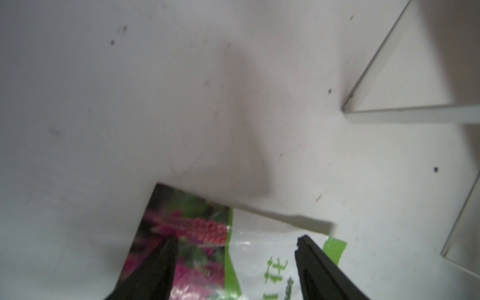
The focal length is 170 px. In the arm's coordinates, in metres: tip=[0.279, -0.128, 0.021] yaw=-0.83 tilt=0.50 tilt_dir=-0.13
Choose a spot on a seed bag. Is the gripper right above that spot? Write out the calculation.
Seed bag: pixel (207, 234)
Spot straight below the gripper: (231, 232)
Offset right in the picture ≈ -0.015 m
Offset up in the picture ≈ 0.003 m
Picture right, in the arm's axes = (cos(yaw), sin(yaw)) = (cos(-0.83), sin(-0.83)) = (0.675, -0.738)
Picture up, in the arm's axes = (-sin(yaw), cos(yaw)) = (0.738, 0.675)
Move = offset right × picture right + offset up × picture up = -0.015 × (0.675, -0.738) + 0.003 × (0.738, 0.675) = (-0.008, 0.013) m
New position = tip + move = (0.279, -0.128) + (-0.008, 0.013) = (0.271, -0.115) m
Distance to move = √((-0.008)² + 0.013²) = 0.015 m
Lined up (within 0.02 m)? 0.015 < 0.02, so yes
